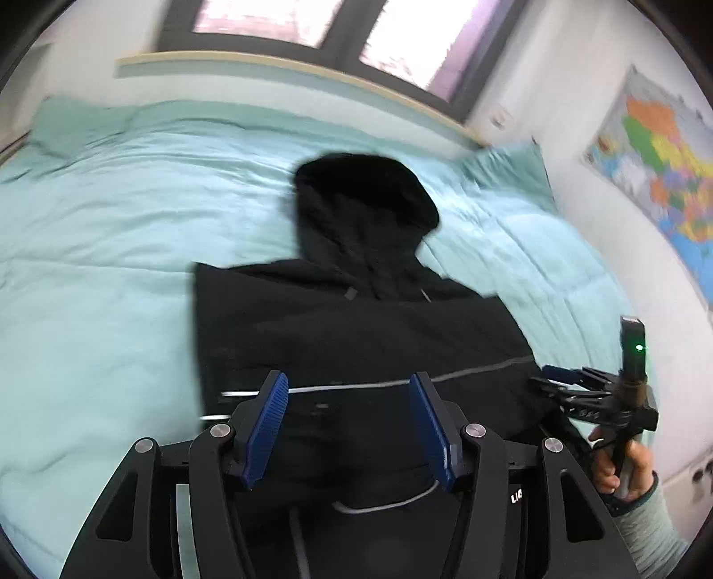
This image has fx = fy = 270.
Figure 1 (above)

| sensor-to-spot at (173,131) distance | 47 cm |
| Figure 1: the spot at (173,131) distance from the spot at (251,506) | 75 cm |
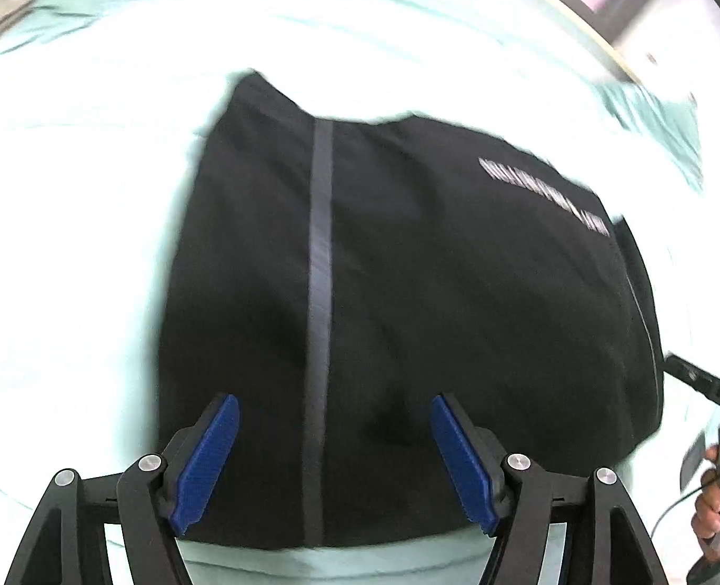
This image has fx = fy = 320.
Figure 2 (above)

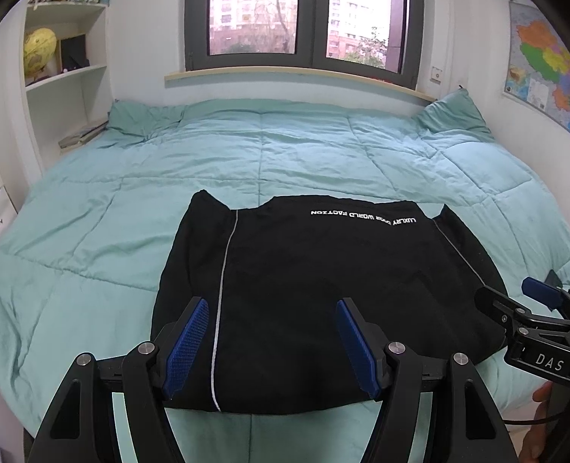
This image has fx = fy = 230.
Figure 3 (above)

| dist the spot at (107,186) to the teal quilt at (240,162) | 40 cm |
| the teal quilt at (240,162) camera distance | 63 cm |
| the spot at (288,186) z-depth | 56 cm |
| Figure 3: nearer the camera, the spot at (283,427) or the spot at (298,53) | the spot at (283,427) |
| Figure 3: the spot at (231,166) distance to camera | 61 cm |
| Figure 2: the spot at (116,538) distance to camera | 12 cm |
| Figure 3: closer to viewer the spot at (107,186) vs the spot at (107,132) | the spot at (107,186) |
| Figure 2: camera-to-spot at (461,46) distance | 53 cm |
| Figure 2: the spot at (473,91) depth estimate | 48 cm |
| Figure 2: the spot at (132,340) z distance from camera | 18 cm |
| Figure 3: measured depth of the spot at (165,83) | 88 cm |
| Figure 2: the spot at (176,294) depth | 18 cm |
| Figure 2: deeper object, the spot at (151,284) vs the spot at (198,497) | the spot at (151,284) |
